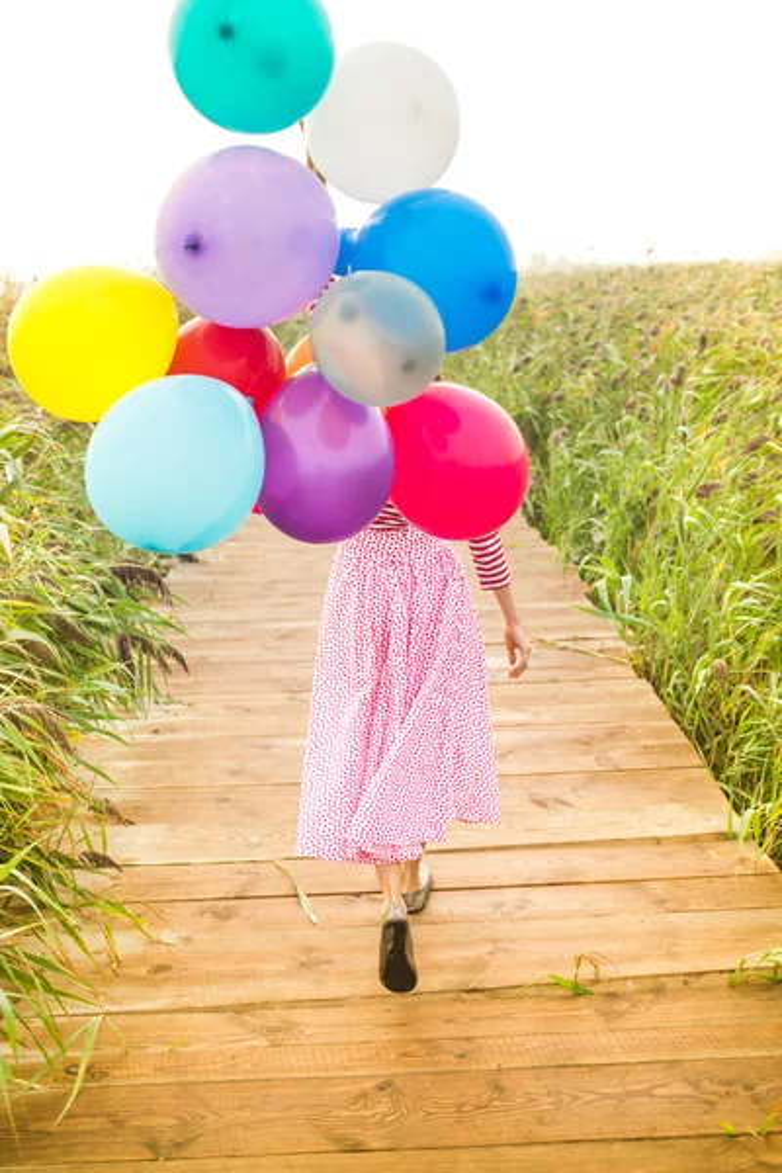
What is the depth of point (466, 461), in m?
1.752
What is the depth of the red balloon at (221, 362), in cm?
172.0
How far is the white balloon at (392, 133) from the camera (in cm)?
177.9
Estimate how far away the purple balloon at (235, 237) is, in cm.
157.2
